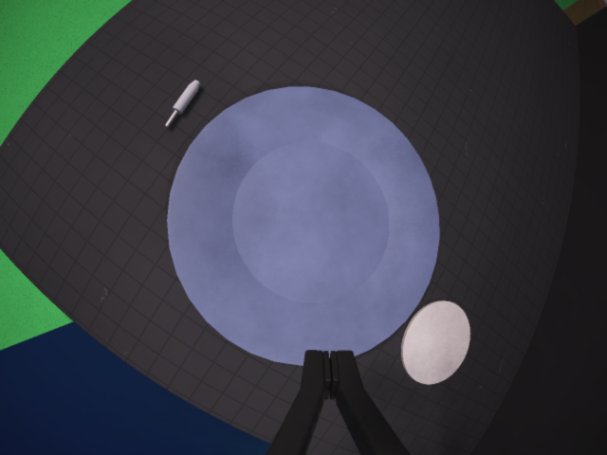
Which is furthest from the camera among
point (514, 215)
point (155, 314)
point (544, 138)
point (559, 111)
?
point (559, 111)

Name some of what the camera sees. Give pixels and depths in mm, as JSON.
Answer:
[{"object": "plate", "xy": [303, 224], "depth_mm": 274}, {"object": "plug", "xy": [184, 100], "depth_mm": 254}, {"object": "coaster", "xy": [435, 342], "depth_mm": 294}]

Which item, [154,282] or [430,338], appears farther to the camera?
[430,338]

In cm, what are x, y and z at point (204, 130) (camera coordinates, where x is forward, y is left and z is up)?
(25.1, 8.5, 8.3)

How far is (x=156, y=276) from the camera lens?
0.243m

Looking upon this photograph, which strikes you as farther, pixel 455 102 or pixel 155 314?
pixel 455 102

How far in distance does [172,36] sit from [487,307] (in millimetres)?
464

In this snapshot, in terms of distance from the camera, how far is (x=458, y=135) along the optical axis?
335mm

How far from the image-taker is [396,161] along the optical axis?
29.6cm

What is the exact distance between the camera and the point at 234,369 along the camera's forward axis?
0.820ft

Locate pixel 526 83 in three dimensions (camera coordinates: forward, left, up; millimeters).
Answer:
(395, -375, 241)

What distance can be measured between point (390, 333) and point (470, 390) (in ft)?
0.523

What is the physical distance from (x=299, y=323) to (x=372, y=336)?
0.069m

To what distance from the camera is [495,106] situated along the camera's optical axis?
1.187 feet

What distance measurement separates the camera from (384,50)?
1.062ft

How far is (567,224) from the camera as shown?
14.92 inches

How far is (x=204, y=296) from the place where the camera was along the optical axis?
0.239 meters

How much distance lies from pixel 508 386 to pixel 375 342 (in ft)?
0.801
